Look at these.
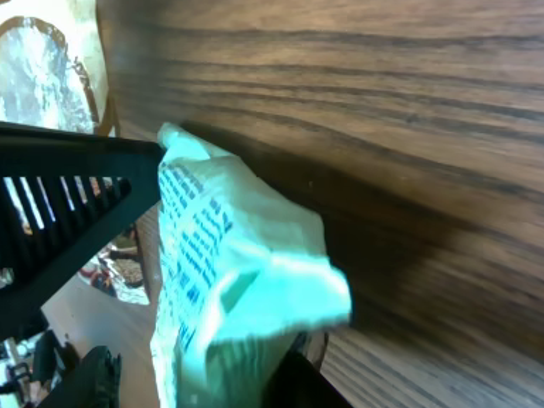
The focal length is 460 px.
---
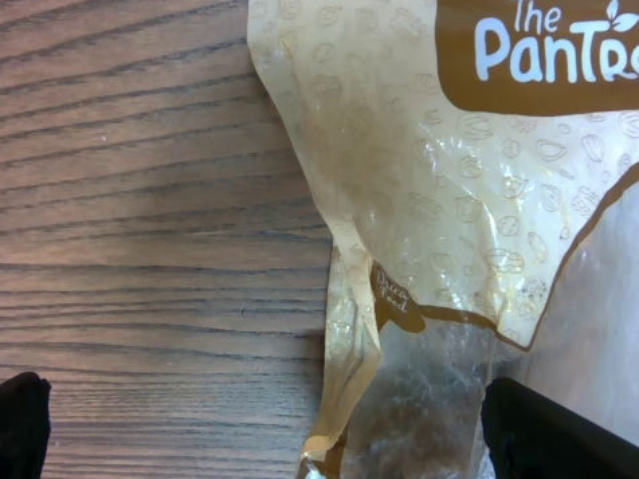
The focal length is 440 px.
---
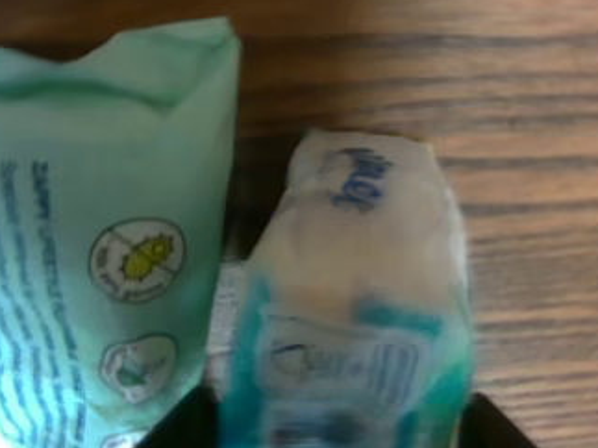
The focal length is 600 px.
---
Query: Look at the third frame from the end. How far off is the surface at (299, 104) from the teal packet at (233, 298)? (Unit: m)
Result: 0.059
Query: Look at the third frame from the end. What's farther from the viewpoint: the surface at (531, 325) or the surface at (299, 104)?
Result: surface at (299, 104)
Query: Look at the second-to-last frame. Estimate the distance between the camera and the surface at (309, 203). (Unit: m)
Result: 0.138
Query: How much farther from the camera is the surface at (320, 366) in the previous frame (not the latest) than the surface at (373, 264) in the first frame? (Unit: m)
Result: 0.040
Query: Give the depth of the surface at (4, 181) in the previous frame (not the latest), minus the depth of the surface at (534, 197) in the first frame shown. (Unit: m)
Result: 0.052
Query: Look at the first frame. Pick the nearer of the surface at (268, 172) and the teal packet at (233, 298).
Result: teal packet at (233, 298)
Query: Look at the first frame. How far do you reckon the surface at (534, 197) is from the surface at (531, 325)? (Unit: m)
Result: 0.024
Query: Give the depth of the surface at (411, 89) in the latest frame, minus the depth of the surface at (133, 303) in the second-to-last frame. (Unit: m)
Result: -0.044
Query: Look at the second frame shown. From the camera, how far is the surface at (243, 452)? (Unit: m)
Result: 0.164
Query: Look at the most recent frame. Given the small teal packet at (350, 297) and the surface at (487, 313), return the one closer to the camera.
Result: small teal packet at (350, 297)
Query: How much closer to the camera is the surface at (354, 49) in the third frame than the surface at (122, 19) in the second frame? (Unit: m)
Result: 0.023
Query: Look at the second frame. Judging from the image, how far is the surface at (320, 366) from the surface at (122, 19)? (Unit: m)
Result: 0.128
